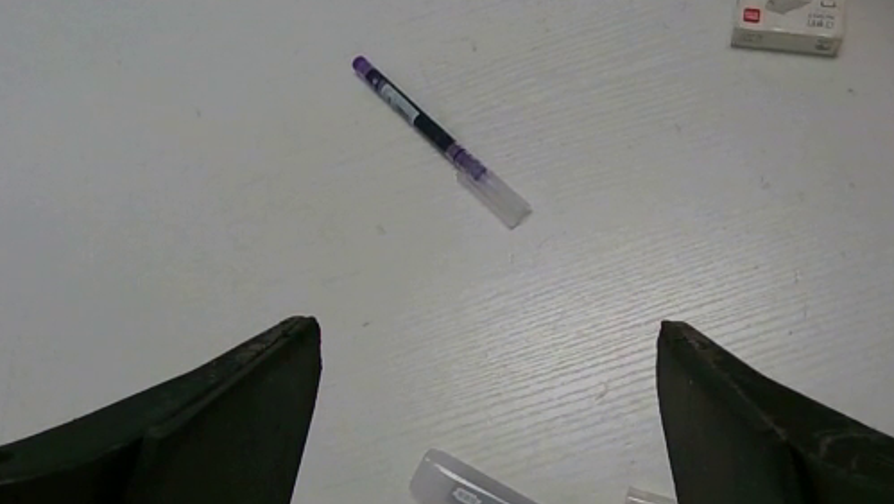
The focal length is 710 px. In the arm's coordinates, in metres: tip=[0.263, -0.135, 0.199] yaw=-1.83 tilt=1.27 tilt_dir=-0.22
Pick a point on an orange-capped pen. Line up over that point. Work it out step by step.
Orange-capped pen: at (448, 486)
Where the gripper would land: (547, 445)
Error right in the picture ≈ -0.046 m
Error up in the picture ≈ -0.018 m
Picture right, in the arm's axes = (cos(yaw), sin(yaw)) = (cos(-1.83), sin(-1.83)) = (-0.256, -0.967)
Picture up, in the arm's axes = (-sin(yaw), cos(yaw)) = (0.967, -0.256)
Move = error right × picture right + error up × picture up = -0.046 × (-0.256, -0.967) + (-0.018) × (0.967, -0.256) = (-0.006, 0.049) m
New position = tip + move = (0.263, -0.135) + (-0.006, 0.049) = (0.257, -0.086) m
Length of the move = √((-0.006)² + 0.049²) = 0.049 m
Lined up before the move (within 0.02 m)? 0.049 ≥ 0.02, so no
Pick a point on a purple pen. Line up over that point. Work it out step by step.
Purple pen: at (484, 185)
Where the gripper would land: (547, 445)
Error right in the picture ≈ -0.032 m
Error up in the picture ≈ 0.134 m
Picture right, in the arm's axes = (cos(yaw), sin(yaw)) = (cos(-1.83), sin(-1.83)) = (-0.256, -0.967)
Picture up, in the arm's axes = (-sin(yaw), cos(yaw)) = (0.967, -0.256)
Move = error right × picture right + error up × picture up = -0.032 × (-0.256, -0.967) + 0.134 × (0.967, -0.256) = (0.138, -0.003) m
New position = tip + move = (0.263, -0.135) + (0.138, -0.003) = (0.401, -0.138) m
Length of the move = √(0.138² + (-0.003)²) = 0.138 m
Lined up before the move (within 0.02 m)? 0.138 ≥ 0.02, so no
